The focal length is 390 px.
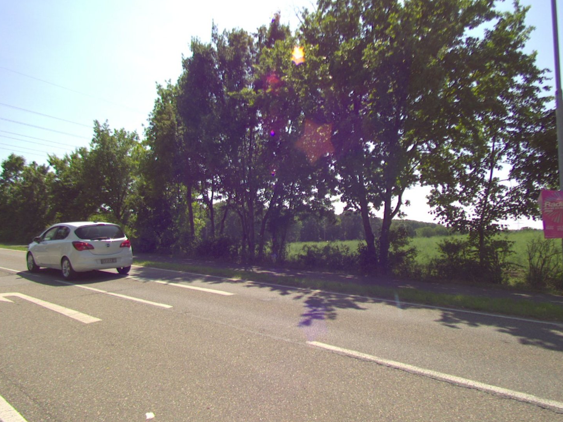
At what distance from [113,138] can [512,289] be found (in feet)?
86.0

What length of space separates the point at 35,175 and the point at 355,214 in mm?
34949

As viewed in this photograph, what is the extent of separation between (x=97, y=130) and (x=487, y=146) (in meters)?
26.5

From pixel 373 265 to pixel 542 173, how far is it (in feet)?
19.7

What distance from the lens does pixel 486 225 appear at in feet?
42.0

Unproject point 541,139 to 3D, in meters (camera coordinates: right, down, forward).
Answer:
(7.14, -1.91, 10.93)

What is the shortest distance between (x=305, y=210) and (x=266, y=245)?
12.7ft

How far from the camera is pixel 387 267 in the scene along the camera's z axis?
1400 centimetres

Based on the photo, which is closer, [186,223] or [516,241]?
[516,241]

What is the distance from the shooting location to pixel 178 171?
733 inches

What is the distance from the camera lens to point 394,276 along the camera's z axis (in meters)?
13.4

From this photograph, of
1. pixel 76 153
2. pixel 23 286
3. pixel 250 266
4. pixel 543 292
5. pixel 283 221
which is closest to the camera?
pixel 23 286

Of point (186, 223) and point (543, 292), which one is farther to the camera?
point (186, 223)

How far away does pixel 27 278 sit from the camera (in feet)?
33.7

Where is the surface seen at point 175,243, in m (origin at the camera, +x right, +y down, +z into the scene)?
(-6.22, 1.86, 22.57)

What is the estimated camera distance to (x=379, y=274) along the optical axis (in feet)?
45.4

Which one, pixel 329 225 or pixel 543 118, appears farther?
pixel 329 225

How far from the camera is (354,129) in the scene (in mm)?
11345

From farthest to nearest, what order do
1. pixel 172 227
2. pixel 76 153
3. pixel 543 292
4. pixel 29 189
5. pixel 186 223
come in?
pixel 29 189 > pixel 76 153 > pixel 172 227 > pixel 186 223 > pixel 543 292

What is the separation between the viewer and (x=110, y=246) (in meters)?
8.80

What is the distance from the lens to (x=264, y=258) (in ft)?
56.6

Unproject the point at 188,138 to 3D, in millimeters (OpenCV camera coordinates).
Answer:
(-4227, -3193, 17534)

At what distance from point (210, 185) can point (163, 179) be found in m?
4.14
